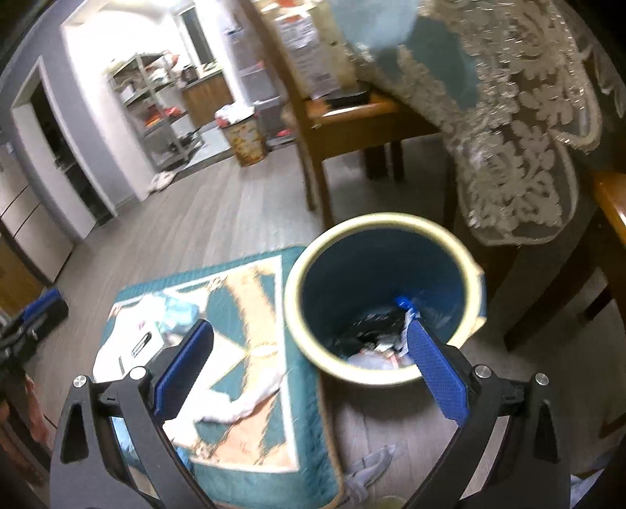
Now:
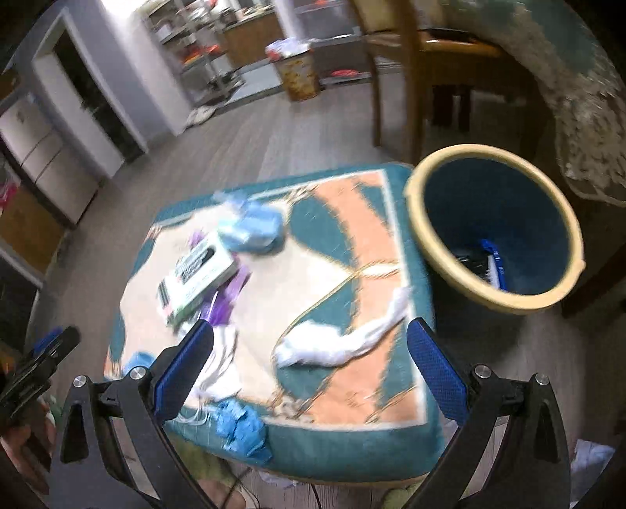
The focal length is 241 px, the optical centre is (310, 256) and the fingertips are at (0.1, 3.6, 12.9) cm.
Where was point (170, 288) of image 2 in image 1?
[125, 362]
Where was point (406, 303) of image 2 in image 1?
[280, 378]
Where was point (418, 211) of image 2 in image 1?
[293, 302]
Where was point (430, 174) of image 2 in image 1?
[313, 260]
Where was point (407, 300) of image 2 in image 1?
[281, 376]
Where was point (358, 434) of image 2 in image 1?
[249, 473]
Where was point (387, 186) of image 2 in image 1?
[278, 274]
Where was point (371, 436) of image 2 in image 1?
[258, 475]
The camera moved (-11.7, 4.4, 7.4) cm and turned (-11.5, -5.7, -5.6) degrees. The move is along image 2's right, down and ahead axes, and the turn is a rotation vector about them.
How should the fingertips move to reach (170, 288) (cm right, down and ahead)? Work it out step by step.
Same point in image 1: (125, 362)
Lens distortion: too large to triangulate
Estimated depth ≈ 29.3 cm
Right of the camera ≈ -19.4 cm
Down from the camera ≈ 4.4 cm
From the fingertips = (right, down, depth) - fingertips = (-19.4, 4.4, 29.3) - (0.1, 3.6, 12.9) = (-19.5, 0.8, 16.4) cm
If I closed now, would that point be between the fingertips? no
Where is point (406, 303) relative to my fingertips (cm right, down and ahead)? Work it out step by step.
Same point in image 1: (280, 378)
Lens distortion: too large to triangulate
Estimated depth ≈ 22.0 cm
Right of the camera ≈ 9.4 cm
Down from the camera ≈ 4.6 cm
From the fingertips = (right, down, depth) - fingertips = (9.4, 4.6, 22.0) - (0.1, 3.6, 12.9) = (9.3, 1.0, 9.1) cm
If I closed now, would that point be between the fingertips? no
